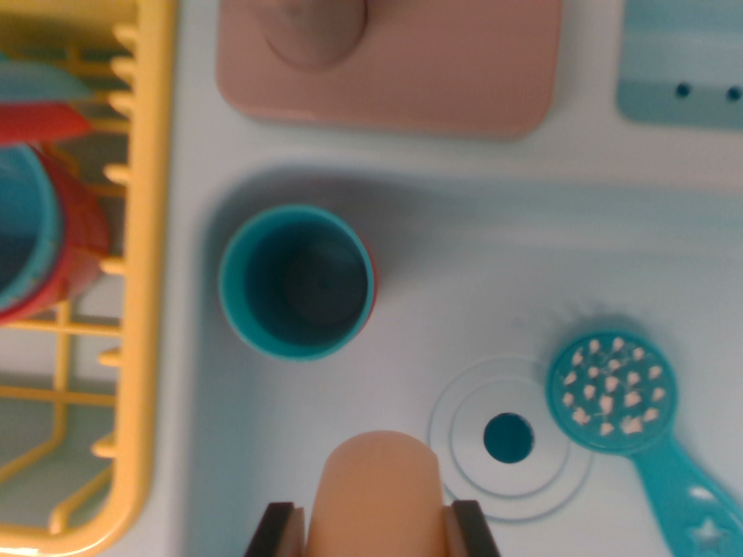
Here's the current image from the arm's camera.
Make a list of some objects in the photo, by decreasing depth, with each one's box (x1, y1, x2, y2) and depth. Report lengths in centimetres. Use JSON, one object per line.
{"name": "toy sink", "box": [185, 165, 743, 557], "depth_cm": 25.4}
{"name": "teal cup", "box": [218, 205, 377, 360], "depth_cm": 24.4}
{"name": "teal toy brush", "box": [547, 332, 743, 557], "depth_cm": 23.6}
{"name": "toy sink", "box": [618, 0, 743, 130], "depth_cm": 22.4}
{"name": "yellow dish rack", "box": [0, 0, 176, 556], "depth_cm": 19.1}

